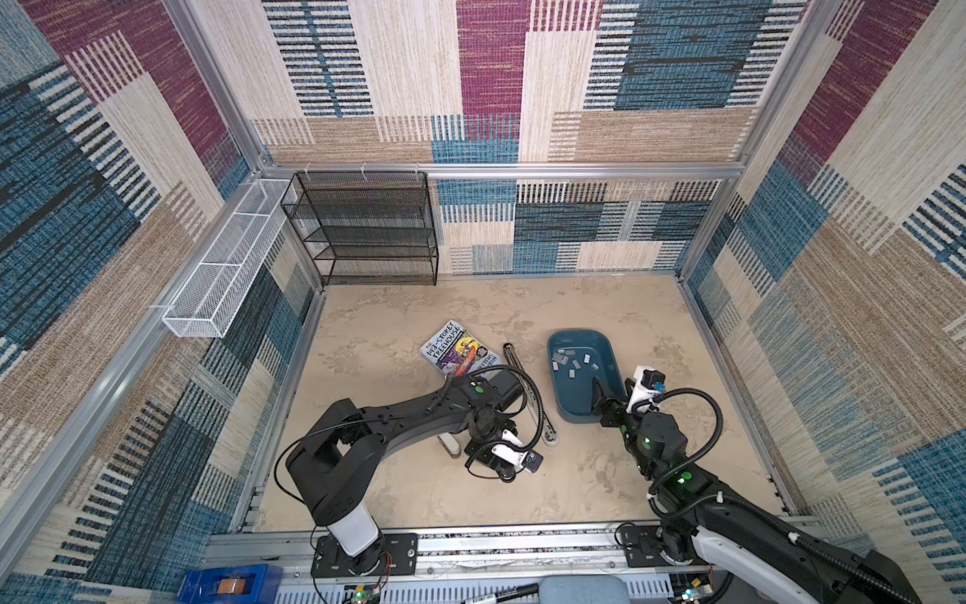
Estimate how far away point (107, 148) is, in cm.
57.6
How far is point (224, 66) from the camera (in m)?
0.79
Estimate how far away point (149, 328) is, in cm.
61.7
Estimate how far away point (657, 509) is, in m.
0.62
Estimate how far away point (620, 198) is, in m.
1.07
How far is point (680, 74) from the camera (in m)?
0.82
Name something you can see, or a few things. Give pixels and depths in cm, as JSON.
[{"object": "teal plastic tray", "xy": [578, 357], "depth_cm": 102.9}, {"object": "white wire mesh basket", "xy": [201, 309], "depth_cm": 70.6}, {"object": "black wire mesh shelf", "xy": [358, 225], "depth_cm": 112.3}, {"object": "staple strips in tray", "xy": [561, 358], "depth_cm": 102.8}]
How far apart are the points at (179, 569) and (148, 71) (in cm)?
87.9
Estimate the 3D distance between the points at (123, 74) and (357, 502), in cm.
75.1
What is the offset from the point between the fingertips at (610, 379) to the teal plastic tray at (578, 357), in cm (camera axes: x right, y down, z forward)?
-2.1, -2.6, 20.5
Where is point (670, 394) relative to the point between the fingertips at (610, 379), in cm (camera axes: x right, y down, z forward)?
5.8, 0.0, -15.1
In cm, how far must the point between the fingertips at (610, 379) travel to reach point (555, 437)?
19.2
